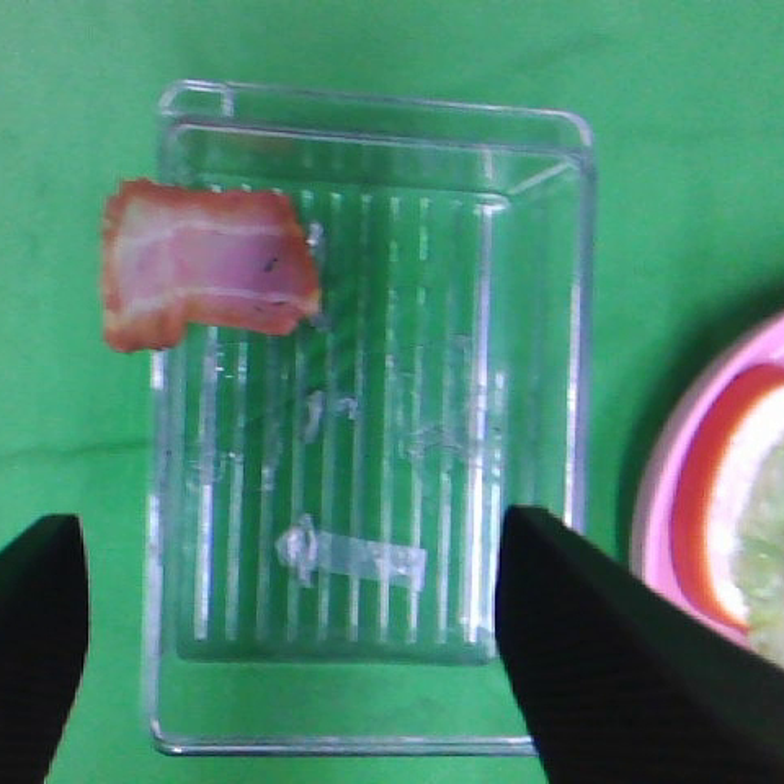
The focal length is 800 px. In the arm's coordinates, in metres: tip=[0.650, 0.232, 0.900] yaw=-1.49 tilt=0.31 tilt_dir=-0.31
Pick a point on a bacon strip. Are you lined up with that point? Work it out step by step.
Bacon strip: pixel (203, 257)
Going straight down, the gripper lands at: (221, 407)
Error right in the picture ≈ -0.008 m
Error up in the picture ≈ 0.053 m
Picture right, in the arm's axes = (cos(yaw), sin(yaw)) = (cos(-1.49), sin(-1.49)) = (0.081, -0.997)
Picture up, in the arm's axes = (-sin(yaw), cos(yaw)) = (0.997, 0.081)
Move = error right × picture right + error up × picture up = -0.008 × (0.081, -0.997) + 0.053 × (0.997, 0.081) = (0.052, 0.012) m
Target = tip + move = (0.650, 0.232) + (0.052, 0.012) = (0.702, 0.244) m
Distance to move = √(0.052² + 0.012²) = 0.053 m
Lined up (within 0.02 m)? 0.053 ≥ 0.02, so no
